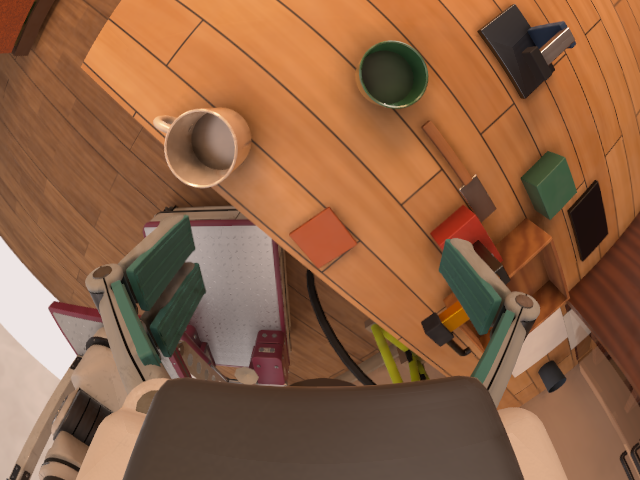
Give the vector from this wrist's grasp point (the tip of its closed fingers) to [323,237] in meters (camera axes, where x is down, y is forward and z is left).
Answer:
(-0.011, 0.276, -0.005)

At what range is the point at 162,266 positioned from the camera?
9.8 centimetres

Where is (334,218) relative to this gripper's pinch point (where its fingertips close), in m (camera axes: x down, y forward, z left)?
(-0.037, 0.263, -0.020)

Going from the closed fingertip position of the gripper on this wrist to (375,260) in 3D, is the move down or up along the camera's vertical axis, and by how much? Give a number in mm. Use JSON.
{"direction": "down", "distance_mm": 24}

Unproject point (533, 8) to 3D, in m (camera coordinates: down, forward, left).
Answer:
(-0.350, 0.239, -0.323)

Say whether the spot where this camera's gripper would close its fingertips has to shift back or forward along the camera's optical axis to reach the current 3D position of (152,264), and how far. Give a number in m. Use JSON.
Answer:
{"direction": "back", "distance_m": 0.042}

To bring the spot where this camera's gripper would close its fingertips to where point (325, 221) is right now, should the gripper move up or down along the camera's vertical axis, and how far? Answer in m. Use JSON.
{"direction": "up", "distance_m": 0.033}

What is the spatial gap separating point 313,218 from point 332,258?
7.0 cm

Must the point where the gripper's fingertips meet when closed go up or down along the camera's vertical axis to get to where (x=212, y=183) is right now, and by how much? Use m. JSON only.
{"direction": "up", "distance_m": 0.071}

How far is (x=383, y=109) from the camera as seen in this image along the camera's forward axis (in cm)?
33.3

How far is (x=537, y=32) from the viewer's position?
235mm

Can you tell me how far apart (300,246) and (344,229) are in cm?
6.9

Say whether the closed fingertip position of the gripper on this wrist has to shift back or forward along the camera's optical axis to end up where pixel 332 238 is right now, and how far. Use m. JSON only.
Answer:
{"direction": "forward", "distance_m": 0.277}

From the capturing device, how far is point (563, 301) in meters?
0.40

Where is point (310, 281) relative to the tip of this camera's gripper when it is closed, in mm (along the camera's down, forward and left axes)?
(118, 725, 29)

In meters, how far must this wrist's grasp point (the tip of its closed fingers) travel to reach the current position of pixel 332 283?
0.33

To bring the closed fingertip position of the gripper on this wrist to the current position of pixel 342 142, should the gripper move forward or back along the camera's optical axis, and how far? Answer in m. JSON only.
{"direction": "forward", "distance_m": 0.222}

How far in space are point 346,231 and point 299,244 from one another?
0.232ft

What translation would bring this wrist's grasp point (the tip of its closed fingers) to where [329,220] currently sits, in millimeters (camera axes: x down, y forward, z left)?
(-35, 264, -13)

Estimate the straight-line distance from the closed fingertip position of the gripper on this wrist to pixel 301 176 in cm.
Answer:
26.1
